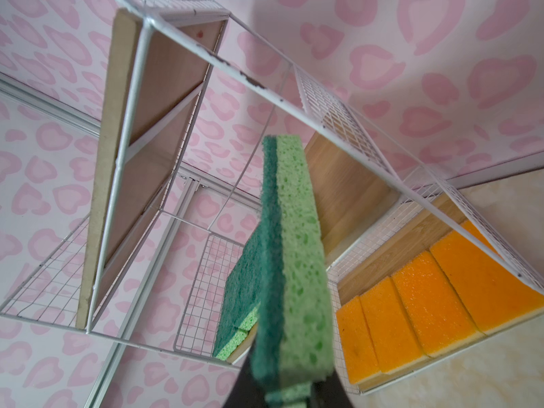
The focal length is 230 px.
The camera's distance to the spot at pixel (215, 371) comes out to 0.672 meters.
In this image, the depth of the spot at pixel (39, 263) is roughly 0.579 meters.
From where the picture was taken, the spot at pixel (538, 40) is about 0.200 meters away.
